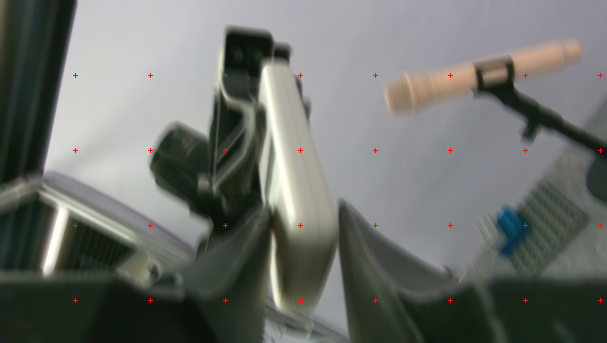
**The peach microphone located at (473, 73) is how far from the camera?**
About 43.7 cm.

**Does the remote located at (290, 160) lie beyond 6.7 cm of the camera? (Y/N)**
Y.

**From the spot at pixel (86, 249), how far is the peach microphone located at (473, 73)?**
About 427.1 cm.

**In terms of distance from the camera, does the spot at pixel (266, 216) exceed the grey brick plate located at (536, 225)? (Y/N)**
N.

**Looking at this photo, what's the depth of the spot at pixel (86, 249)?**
About 377.8 cm.

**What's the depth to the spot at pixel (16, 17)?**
About 178.1 cm.

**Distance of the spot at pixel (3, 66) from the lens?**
About 182.2 cm.

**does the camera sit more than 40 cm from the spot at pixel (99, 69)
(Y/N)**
Y.

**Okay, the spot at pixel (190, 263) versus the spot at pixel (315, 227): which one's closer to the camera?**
The spot at pixel (190, 263).

